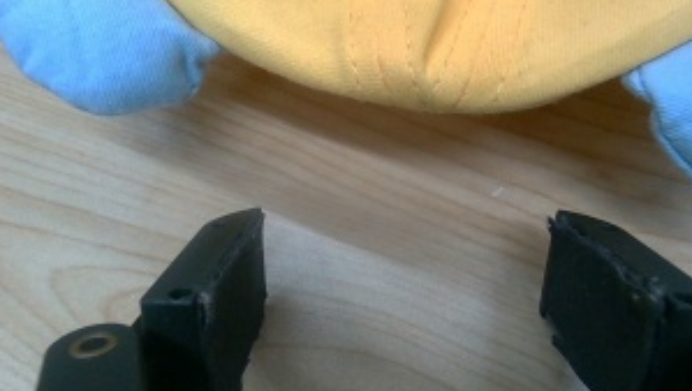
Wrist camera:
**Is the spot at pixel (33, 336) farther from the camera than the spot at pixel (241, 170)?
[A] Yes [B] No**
B

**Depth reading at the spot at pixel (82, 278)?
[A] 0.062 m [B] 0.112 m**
B

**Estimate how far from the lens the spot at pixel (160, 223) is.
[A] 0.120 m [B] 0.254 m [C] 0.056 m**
A

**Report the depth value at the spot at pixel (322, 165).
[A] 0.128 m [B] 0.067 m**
A

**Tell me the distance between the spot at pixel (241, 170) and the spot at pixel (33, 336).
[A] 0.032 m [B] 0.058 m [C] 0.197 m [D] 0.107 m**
B

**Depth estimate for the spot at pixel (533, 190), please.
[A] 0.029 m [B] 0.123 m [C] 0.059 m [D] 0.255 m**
B

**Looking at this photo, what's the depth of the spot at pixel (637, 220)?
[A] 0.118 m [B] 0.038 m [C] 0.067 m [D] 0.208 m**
A

